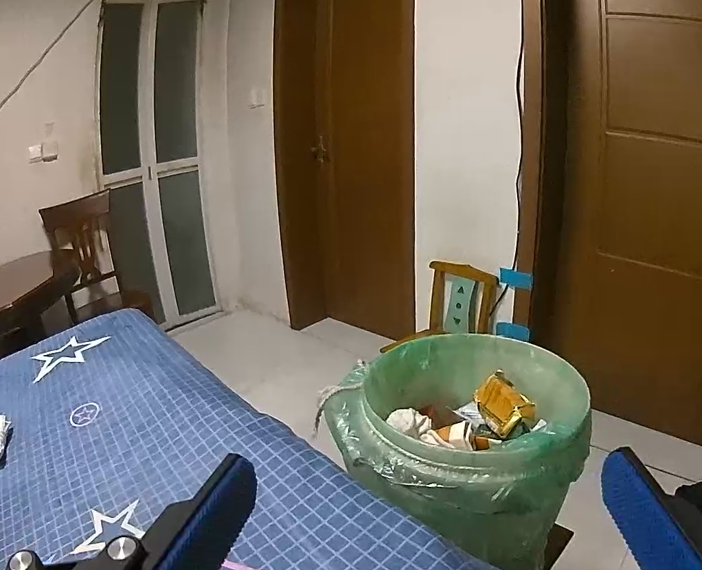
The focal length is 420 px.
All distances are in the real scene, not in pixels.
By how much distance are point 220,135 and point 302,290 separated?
1.13 metres

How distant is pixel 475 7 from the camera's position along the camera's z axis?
1179 mm

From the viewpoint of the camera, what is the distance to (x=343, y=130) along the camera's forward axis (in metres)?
2.04

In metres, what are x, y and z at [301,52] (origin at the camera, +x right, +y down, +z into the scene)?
(-0.316, -1.248, 2.019)

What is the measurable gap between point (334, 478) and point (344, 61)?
207.6 cm

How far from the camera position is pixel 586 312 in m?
1.36

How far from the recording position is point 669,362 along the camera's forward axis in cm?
114.7

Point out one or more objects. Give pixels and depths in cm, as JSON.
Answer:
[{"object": "green-lined bin", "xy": [468, 431], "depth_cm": 41.6}]

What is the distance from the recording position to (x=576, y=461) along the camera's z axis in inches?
13.15

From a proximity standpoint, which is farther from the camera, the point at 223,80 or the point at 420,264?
the point at 223,80

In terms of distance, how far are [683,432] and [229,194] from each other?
2721 millimetres

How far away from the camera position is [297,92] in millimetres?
2073

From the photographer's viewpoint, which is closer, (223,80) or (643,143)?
(643,143)

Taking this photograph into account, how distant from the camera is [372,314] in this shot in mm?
2227

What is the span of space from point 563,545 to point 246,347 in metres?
2.00

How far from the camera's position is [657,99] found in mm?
996

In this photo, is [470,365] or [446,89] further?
[446,89]

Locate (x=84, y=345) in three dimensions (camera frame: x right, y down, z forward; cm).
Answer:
(-42.7, 7.6, 56.6)
